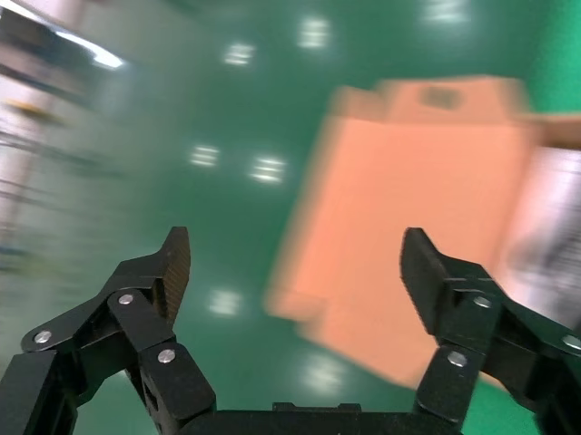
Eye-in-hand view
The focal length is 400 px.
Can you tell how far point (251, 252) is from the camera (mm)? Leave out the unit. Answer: 612
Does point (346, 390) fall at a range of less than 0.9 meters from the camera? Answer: yes
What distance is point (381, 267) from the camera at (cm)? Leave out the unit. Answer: 43.6
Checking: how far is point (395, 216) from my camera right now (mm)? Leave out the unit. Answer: 440
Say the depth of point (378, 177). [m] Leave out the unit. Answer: 0.467
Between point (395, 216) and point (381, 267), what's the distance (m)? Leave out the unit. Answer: 0.059
